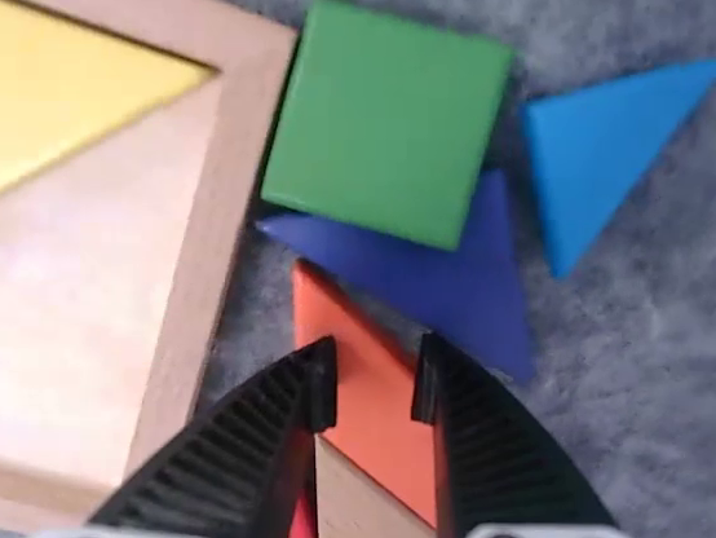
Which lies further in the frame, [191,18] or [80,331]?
[80,331]

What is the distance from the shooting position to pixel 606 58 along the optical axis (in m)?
0.105

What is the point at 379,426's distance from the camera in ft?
0.429

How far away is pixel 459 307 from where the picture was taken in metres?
0.117

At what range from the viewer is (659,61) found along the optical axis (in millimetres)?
105

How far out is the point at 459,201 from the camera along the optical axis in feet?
0.322

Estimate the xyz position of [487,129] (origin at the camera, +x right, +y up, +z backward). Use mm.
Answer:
(21, 23, -96)

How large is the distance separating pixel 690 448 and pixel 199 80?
13.4 cm

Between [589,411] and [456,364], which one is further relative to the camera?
[589,411]

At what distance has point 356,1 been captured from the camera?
0.102m

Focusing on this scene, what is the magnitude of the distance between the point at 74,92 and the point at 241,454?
67 millimetres

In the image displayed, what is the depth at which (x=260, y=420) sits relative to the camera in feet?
0.326

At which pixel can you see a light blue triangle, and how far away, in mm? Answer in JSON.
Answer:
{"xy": [596, 145], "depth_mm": 102}

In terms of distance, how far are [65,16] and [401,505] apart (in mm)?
121

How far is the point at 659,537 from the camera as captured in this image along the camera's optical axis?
0.487 feet

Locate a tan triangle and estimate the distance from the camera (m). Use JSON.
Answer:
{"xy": [363, 514], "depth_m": 0.140}

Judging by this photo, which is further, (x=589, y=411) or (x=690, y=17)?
(x=589, y=411)

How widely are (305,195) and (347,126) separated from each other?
0.045ft

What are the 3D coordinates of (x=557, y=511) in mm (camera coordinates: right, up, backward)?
(27, -33, -81)

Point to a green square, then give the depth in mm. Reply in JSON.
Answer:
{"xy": [389, 120], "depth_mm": 96}
